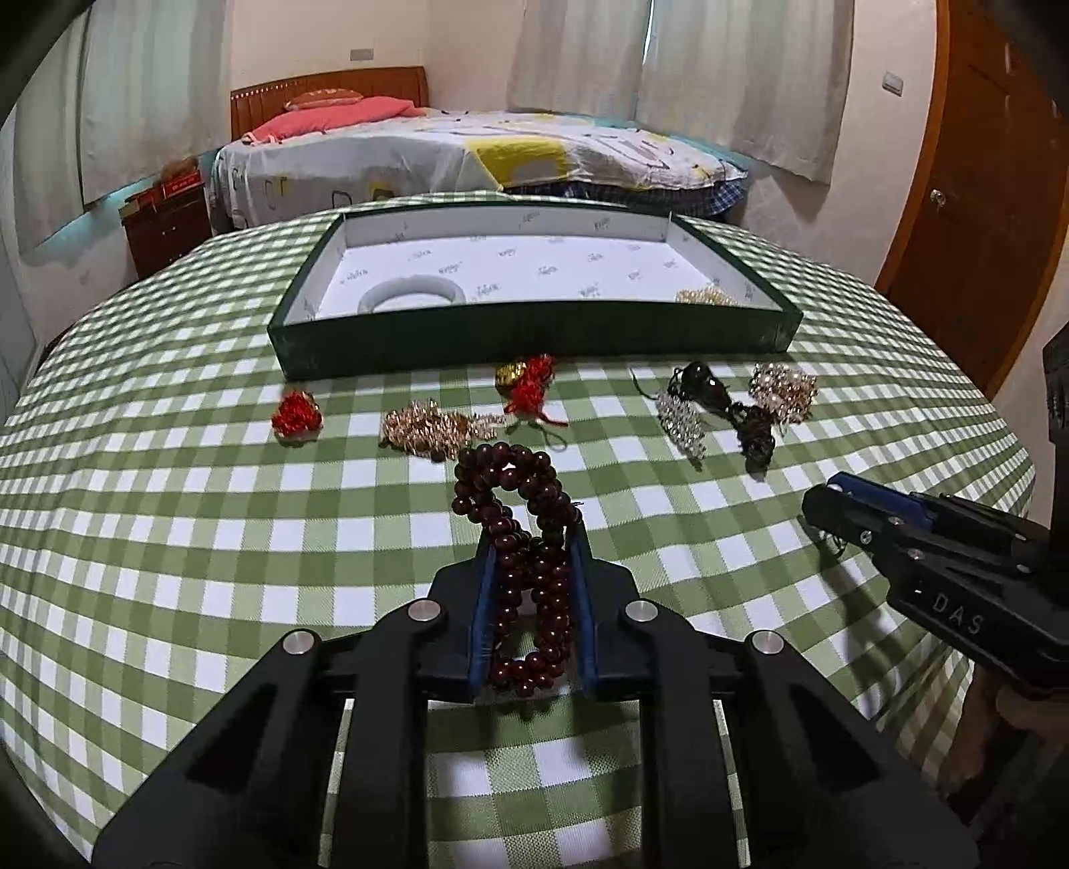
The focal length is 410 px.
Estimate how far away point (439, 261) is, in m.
0.309
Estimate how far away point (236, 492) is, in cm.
14.3
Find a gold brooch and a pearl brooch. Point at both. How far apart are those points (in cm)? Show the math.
Gold brooch: pixel (428, 428), depth: about 17.4 cm
Pearl brooch: pixel (782, 391), depth: about 21.3 cm
Offset in the image plane: about 19.4 cm
Depth offset = 21.3 - 17.4 = 3.9 cm
Straight-line distance = sqrt(offset in the image plane^2 + depth offset^2) = sqrt(19.4^2 + 3.9^2) = 19.8 cm
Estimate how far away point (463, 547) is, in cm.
14.1
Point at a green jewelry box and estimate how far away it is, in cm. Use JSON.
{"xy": [535, 334], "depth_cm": 20.9}
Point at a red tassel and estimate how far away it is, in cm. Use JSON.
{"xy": [532, 381], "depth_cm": 19.3}
